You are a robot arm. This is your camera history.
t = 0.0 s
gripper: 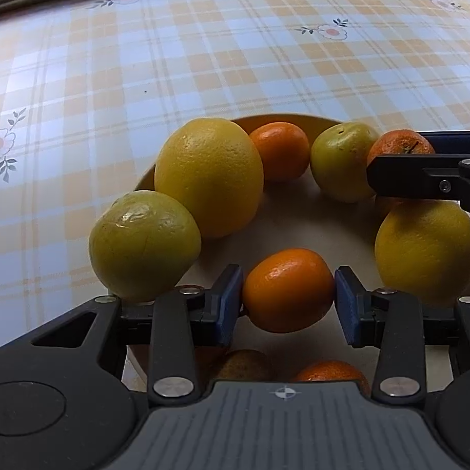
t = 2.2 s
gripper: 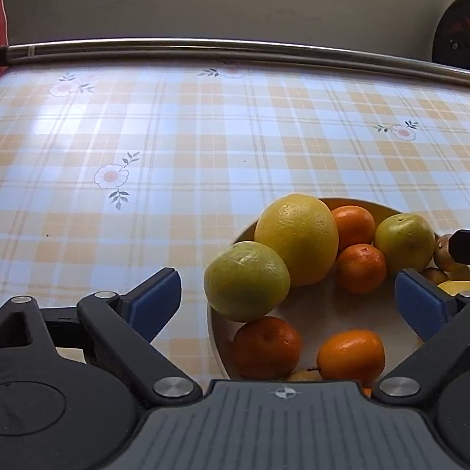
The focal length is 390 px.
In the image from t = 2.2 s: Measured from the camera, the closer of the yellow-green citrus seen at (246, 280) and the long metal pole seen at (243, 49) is the yellow-green citrus.
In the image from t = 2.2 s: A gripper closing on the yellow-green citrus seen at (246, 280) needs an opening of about 0.046 m.
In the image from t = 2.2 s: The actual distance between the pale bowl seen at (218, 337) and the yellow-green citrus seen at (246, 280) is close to 0.042 m.
